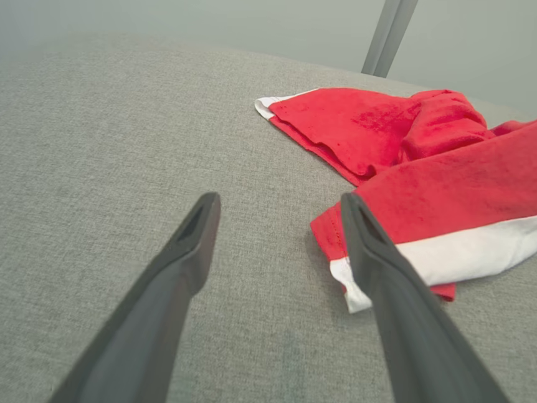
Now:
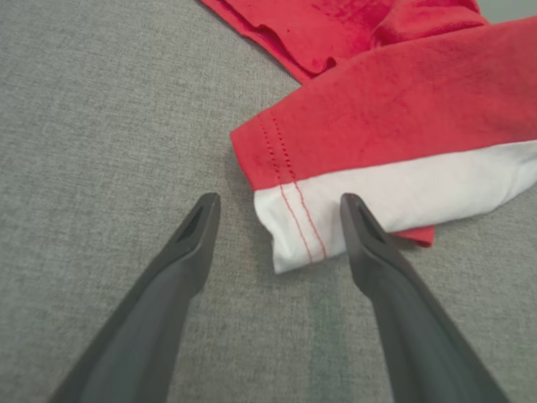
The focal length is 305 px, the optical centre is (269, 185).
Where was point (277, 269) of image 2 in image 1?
[350, 310]
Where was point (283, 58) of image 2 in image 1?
[336, 165]
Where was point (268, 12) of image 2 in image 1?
[322, 129]
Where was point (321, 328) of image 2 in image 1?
[379, 356]
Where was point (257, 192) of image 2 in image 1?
[331, 262]
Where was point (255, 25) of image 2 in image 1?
[315, 142]
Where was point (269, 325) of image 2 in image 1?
[344, 353]
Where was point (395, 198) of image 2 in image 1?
[424, 266]
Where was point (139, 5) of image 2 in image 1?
[237, 133]
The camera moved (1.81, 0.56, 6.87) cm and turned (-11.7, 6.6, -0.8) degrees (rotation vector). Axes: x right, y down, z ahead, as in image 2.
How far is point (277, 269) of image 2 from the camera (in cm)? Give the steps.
Match in image 1: (350, 310)
Lens distortion: small
Without the rotation = (350, 310) rotated by (11.7, -6.6, 0.8) degrees = (308, 241)
Shift in x = 308 − 277 = 31 px
Pixels from centre = 308 − 269 = 39 px
Depth = (focal length × move right − pixels from centre × move ahead) / shift = (305 × 1.81 − 39 × 6.87) / 31 = (552.05 − 267.93) / 31 = 284.12 / 31 = 9.2 cm
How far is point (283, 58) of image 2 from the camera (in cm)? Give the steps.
Match in image 1: (336, 165)
Lens distortion: small
Without the rotation = (336, 165) rotated by (11.7, -6.6, 0.8) degrees = (302, 102)
Shift in y = 102 − 58 = 44 px
Pixels from centre = 102 − 185 = -83 px
Depth = (focal length × move down − pixels from centre × move ahead) / shift = (305 × 0.56 − (-83) × 6.87) / 44 = (170.8 − (-570.21)) / 44 = 741.01 / 44 = 16.8 cm
